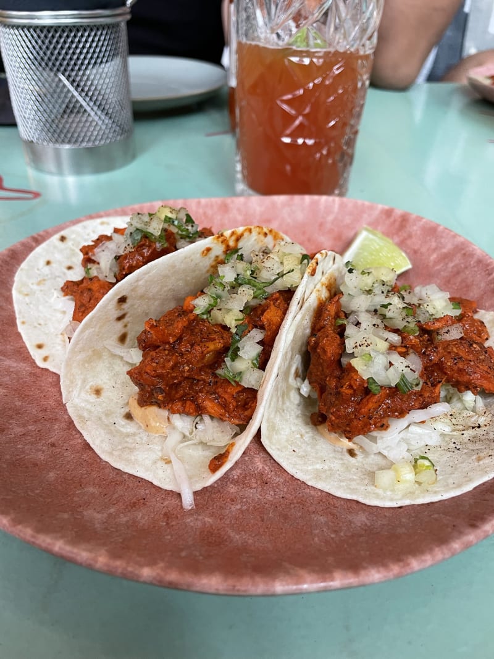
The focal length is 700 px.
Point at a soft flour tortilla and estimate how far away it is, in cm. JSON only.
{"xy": [121, 328], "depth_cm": 35.2}
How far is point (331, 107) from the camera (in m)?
0.439
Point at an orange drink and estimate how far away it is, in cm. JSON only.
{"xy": [297, 117], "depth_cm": 44.2}
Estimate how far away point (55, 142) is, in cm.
51.7
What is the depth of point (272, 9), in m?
0.413
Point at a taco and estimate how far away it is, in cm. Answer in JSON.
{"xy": [185, 357], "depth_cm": 32.5}
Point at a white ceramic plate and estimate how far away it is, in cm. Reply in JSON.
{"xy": [171, 81], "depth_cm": 64.9}
